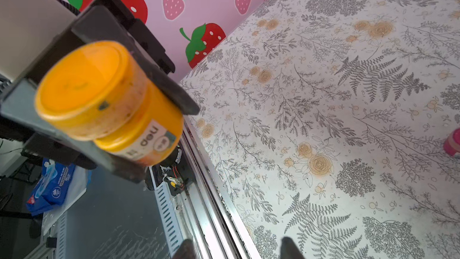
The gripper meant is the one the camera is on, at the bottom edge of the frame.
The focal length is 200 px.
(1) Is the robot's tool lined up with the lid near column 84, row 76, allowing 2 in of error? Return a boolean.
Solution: false
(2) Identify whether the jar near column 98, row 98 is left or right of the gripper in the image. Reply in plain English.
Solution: To center on the jar near column 98, row 98, the arm must translate left.
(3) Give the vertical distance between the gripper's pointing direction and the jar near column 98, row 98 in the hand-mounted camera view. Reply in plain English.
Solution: Looking through the wrist camera, the vertical separation between the gripper's forward line and the jar near column 98, row 98 is 2.8 in up.
